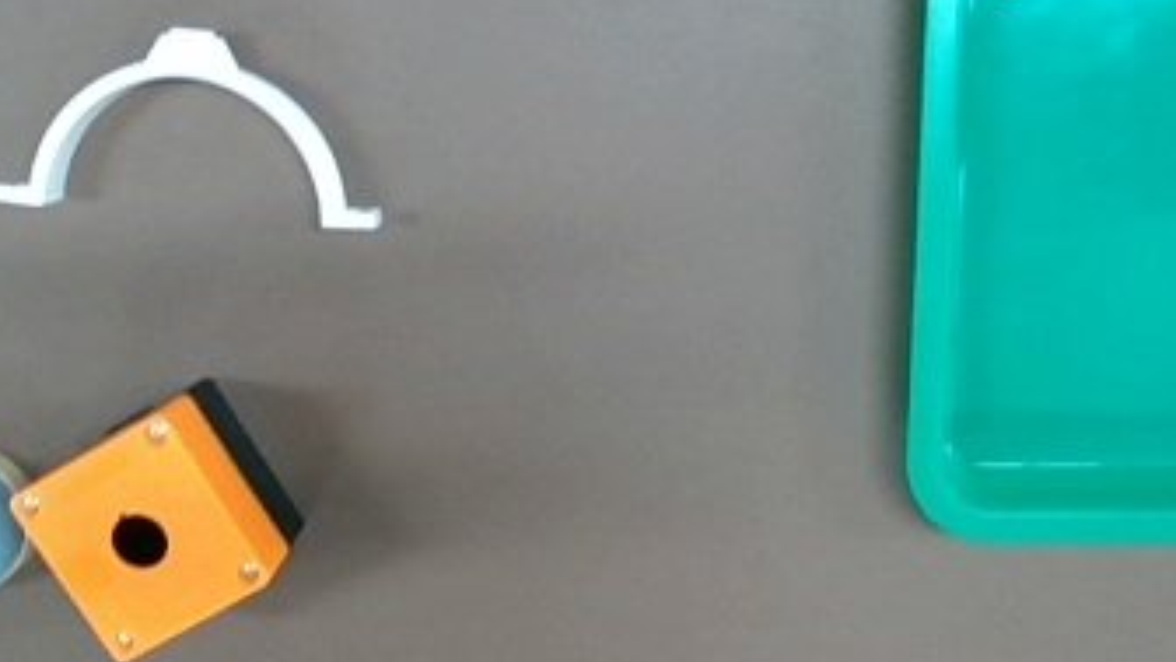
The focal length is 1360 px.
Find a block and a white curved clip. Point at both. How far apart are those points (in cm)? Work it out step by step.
Block: at (166, 520), depth: about 51.3 cm
White curved clip: at (190, 54), depth: about 52.3 cm
Gap across the image: about 17.9 cm
Depth gap = 52.3 - 51.3 = 1.0 cm
Total distance = sqrt(gap across the image^2 + depth gap^2) = sqrt(17.9^2 + 1.0^2) = 17.9 cm
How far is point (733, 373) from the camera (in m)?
0.567
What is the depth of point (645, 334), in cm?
56.3
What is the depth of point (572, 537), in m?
0.583
